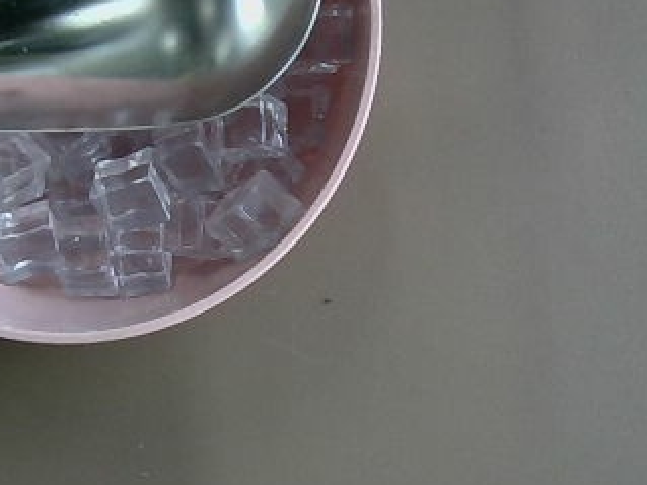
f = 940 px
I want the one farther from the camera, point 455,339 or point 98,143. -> Point 455,339.
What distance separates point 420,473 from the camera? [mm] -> 384 mm.
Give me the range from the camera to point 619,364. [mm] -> 387 mm.
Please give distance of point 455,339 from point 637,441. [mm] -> 86 mm.
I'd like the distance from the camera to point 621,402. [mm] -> 386 mm.
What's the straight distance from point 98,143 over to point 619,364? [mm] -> 225 mm.
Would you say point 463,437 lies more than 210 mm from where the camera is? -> Yep.
